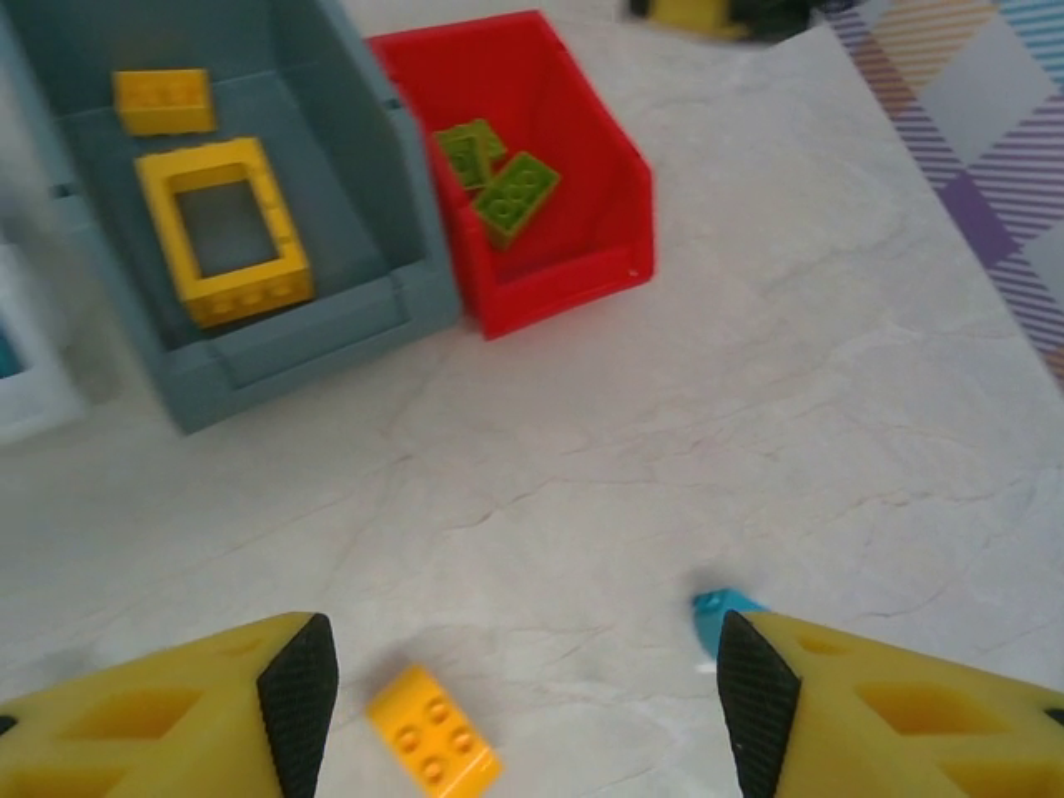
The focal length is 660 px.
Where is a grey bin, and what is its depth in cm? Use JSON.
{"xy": [301, 356], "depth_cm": 31.9}
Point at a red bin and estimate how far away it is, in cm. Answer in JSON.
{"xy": [557, 291], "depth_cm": 37.7}
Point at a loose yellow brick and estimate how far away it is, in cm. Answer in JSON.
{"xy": [434, 750], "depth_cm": 27.4}
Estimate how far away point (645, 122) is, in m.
0.500
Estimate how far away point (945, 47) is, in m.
0.576
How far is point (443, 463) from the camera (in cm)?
36.3
